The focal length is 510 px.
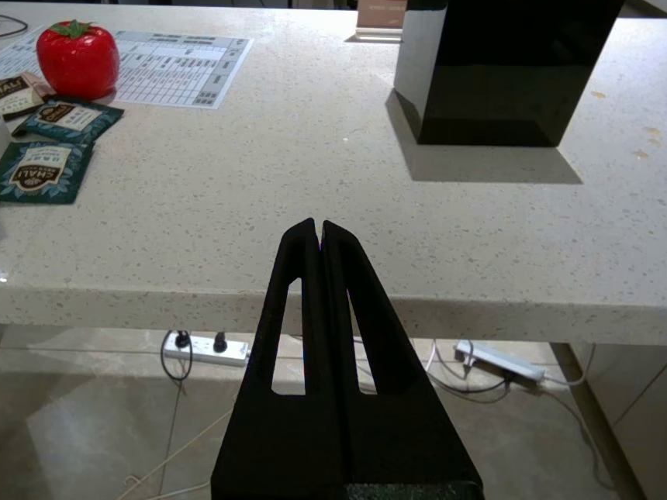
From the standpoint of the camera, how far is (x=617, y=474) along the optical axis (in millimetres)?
1208

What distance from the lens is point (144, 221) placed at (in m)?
0.36

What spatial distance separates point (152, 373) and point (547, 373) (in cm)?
106.7

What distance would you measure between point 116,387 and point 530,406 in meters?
1.08

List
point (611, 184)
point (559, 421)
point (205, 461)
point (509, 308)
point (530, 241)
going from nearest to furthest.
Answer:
point (509, 308), point (530, 241), point (611, 184), point (205, 461), point (559, 421)

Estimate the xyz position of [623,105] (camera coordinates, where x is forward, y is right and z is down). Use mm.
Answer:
(581, 313, -157)

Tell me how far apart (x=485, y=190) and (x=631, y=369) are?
988 mm

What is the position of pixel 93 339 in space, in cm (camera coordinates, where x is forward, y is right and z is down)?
(136.5, -69.5, 25.7)

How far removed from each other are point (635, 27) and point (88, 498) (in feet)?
4.54

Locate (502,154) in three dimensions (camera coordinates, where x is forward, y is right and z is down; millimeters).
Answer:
(484, 154, -88)

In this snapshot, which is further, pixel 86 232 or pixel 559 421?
pixel 559 421

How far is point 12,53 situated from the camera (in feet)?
1.94

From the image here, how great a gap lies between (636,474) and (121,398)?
1.23 m

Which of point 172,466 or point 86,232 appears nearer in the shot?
point 86,232

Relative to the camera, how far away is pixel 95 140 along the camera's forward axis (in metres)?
0.44

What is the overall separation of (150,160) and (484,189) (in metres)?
0.29

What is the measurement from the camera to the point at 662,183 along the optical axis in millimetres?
461

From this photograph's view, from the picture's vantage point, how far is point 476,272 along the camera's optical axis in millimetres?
351

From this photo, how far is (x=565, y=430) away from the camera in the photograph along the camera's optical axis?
1278mm

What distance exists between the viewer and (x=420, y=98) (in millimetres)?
477

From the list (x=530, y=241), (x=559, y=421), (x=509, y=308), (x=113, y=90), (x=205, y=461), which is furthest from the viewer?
(x=559, y=421)

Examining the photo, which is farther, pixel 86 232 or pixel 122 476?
pixel 122 476

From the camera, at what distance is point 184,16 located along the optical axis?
29.04 inches
